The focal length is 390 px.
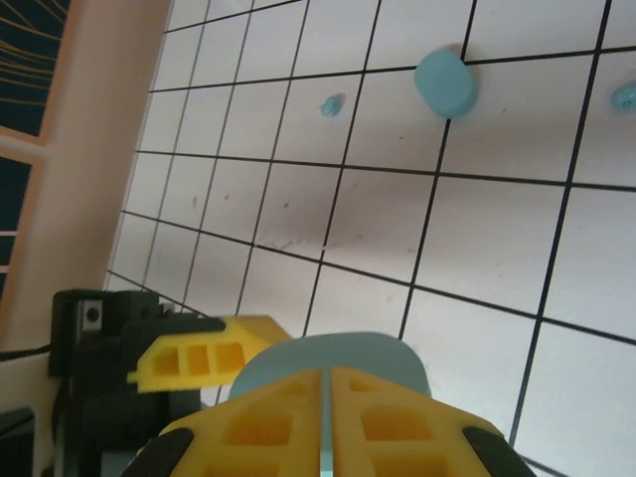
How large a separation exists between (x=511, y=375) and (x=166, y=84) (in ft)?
1.996

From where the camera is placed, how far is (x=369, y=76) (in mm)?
397

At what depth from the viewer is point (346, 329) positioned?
14.71 inches

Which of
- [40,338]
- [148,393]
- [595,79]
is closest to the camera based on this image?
[148,393]

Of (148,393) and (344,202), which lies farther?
(344,202)

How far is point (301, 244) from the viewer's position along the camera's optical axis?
417 millimetres

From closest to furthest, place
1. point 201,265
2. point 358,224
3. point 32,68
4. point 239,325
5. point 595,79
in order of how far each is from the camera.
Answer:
1. point 239,325
2. point 595,79
3. point 358,224
4. point 201,265
5. point 32,68

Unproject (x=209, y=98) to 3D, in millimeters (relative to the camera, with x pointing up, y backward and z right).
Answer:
(200, -544, -151)

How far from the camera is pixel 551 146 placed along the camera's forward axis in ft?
0.966

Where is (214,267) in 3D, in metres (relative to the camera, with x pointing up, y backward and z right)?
(-0.031, -0.492, -0.130)

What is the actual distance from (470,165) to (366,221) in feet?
0.344

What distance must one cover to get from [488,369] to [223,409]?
0.920 ft

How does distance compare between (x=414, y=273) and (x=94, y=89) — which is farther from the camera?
(x=94, y=89)

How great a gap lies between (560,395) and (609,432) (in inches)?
1.27

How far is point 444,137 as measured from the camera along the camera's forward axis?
0.343 metres

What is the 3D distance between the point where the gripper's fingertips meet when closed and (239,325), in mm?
61

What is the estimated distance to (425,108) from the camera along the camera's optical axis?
1.172ft

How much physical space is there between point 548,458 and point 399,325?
0.454ft

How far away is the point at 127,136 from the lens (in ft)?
2.185

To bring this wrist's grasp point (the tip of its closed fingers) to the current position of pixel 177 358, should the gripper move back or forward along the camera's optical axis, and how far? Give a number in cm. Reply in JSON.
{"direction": "forward", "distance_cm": 5.3}

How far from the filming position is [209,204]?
0.513m

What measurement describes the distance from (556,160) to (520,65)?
8.7 centimetres

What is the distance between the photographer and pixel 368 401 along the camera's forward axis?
0.234ft

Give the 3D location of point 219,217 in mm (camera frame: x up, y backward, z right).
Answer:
(32, -498, -125)

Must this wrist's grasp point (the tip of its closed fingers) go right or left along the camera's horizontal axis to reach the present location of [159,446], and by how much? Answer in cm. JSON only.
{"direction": "left", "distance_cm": 2.6}

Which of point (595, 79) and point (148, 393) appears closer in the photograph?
point (148, 393)

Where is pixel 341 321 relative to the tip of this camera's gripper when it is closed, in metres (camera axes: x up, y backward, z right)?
(-0.041, -0.284, 0.021)
